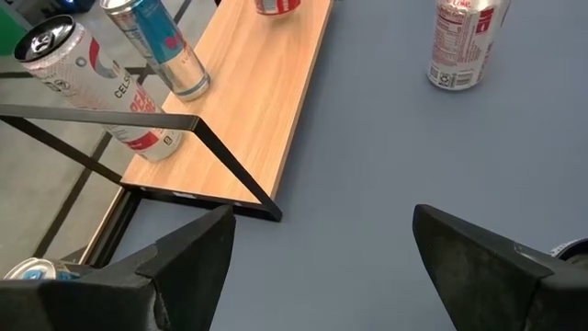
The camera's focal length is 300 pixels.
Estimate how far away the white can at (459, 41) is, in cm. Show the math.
Actual size ≈ 5.7 cm
Opposite edges: (435, 38), (491, 46)
Size in pixels = sqrt((491 - 435)^2 + (46 - 38)^2) = 57 px
Depth = focal length * actual size / size in pixels = 300 * 5.7 / 57 = 30.0 cm
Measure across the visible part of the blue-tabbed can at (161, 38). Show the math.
Actual size ≈ 5.1 cm
Opposite edges: (142, 55), (176, 26)
Size in pixels = sqrt((176 - 142)^2 + (55 - 26)^2) = 45 px
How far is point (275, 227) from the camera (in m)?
0.336
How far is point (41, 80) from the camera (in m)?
0.246
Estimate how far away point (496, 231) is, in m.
0.279
